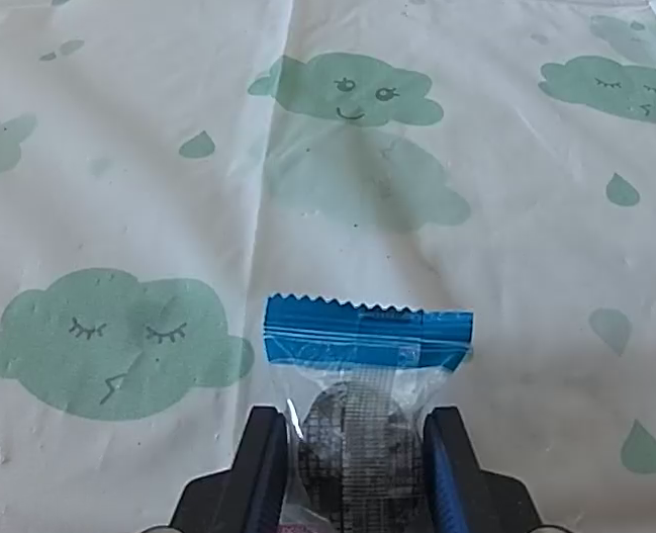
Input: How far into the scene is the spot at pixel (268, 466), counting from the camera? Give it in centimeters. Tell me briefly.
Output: It's about 9.3 cm away.
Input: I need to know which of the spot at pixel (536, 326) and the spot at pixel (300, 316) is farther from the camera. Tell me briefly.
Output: That would be the spot at pixel (536, 326).
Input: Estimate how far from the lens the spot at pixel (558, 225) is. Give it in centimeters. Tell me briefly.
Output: Roughly 16.9 cm from the viewpoint.
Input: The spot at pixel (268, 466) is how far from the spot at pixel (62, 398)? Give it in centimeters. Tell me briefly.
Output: Around 7.0 cm, point to point.
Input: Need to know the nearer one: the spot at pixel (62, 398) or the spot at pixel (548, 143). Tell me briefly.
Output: It's the spot at pixel (62, 398).
